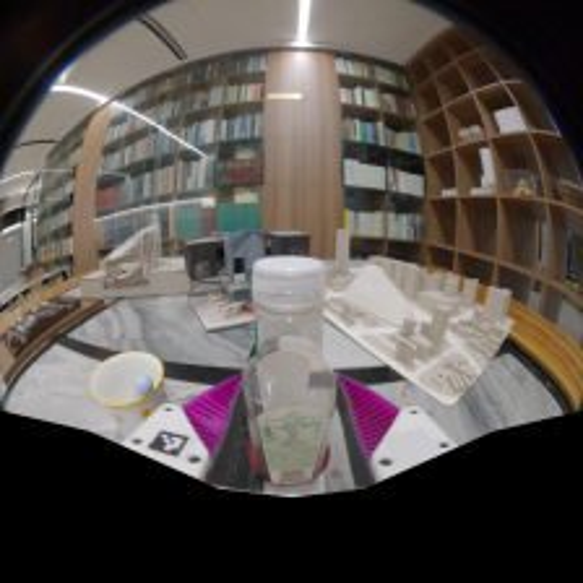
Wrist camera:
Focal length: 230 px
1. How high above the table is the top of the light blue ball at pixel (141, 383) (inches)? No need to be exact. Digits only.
4
